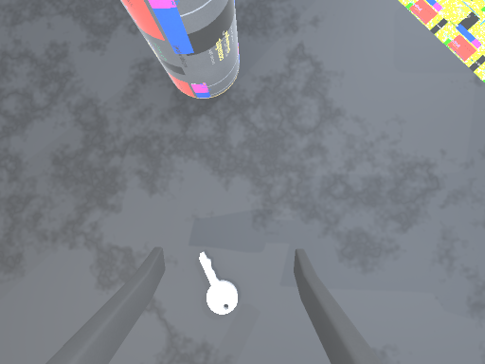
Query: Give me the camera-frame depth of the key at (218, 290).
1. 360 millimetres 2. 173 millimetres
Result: 2.
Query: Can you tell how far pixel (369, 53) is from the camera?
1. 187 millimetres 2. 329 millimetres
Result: 1.
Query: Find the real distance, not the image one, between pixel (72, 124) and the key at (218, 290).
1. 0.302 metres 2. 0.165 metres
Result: 2.
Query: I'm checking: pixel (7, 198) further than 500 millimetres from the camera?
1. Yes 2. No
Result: 2.
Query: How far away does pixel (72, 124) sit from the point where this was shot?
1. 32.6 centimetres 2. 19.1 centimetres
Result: 2.
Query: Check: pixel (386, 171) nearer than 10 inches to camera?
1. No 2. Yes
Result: 2.
